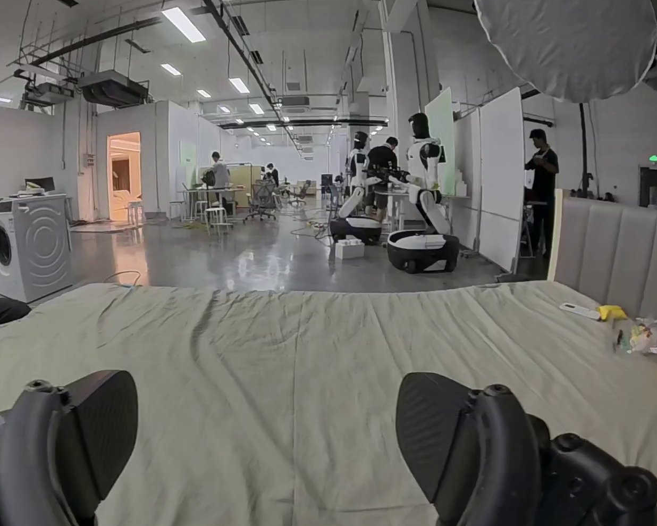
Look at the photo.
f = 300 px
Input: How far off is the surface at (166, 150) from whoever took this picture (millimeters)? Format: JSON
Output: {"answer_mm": 5899}
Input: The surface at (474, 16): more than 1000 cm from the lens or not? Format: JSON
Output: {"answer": false}
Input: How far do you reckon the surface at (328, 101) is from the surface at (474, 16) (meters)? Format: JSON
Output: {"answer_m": 4.528}
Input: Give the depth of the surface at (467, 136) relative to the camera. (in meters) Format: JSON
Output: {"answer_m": 3.525}
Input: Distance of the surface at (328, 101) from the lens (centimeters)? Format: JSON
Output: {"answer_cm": 720.9}
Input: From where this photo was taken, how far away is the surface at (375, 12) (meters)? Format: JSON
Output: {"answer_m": 5.133}
